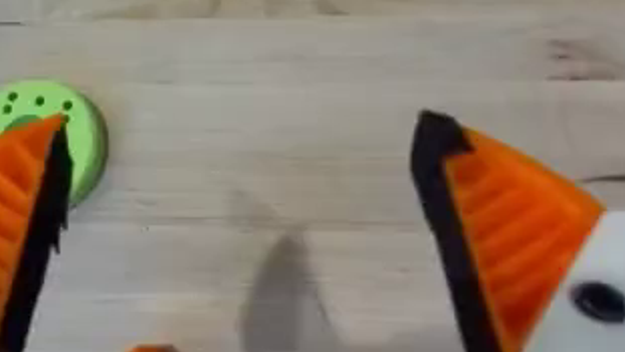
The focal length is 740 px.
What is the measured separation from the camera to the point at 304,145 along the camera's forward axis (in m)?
0.448

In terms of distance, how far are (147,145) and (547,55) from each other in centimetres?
24.8

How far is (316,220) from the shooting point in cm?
43.8

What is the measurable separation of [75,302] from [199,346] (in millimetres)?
80

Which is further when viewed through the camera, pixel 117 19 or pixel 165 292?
pixel 117 19

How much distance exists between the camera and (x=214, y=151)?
450 mm

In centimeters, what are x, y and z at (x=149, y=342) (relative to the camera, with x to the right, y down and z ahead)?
(-9.5, 9.6, 42.7)

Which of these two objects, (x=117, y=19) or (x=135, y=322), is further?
(x=117, y=19)

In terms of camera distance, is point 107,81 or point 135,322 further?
point 107,81

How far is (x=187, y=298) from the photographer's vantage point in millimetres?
432

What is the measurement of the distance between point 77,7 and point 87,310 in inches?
7.92

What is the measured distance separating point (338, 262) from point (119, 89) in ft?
0.579

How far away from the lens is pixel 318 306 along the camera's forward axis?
1.401ft

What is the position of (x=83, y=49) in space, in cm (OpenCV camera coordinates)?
(-15.2, -8.4, 47.0)

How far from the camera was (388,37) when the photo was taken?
460 millimetres

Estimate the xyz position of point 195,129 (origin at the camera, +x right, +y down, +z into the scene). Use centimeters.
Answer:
(-7.3, -2.9, 45.4)

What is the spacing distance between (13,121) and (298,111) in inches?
7.00

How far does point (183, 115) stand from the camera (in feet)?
1.497

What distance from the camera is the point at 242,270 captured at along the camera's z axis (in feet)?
1.423

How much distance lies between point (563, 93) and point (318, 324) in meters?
0.196

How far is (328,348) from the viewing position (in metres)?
0.422
